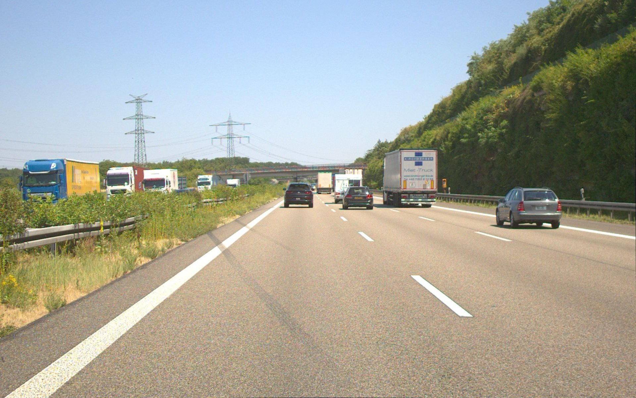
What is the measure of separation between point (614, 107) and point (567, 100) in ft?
38.8

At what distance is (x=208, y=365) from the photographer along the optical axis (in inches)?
380

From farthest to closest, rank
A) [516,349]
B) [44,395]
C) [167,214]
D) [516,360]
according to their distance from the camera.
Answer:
[167,214]
[516,349]
[516,360]
[44,395]

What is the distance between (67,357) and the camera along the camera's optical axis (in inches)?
392

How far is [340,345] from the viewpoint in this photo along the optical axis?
35.5 feet

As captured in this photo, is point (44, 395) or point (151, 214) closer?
point (44, 395)

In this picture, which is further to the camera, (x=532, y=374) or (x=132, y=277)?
(x=132, y=277)

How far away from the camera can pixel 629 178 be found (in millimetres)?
57275

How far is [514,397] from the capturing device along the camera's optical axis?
8233mm

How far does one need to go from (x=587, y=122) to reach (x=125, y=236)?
1924 inches

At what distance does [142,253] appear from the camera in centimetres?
2281

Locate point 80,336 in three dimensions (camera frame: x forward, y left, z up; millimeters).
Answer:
(11452, 2369, -1417)

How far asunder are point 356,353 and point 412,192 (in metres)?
66.6

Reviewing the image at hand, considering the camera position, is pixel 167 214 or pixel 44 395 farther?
pixel 167 214

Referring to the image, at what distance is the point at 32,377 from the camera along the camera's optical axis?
8.93m

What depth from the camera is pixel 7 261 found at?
16582mm

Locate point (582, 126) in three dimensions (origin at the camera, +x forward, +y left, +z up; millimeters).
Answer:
(68259, -16023, 4078)

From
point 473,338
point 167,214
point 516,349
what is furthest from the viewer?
point 167,214

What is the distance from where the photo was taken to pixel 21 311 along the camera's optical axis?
1340 cm

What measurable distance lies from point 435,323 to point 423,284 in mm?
5015

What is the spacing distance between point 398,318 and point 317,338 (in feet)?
6.46

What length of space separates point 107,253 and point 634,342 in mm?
11993

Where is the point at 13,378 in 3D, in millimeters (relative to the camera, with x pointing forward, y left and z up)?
(8859, 2363, -1424)
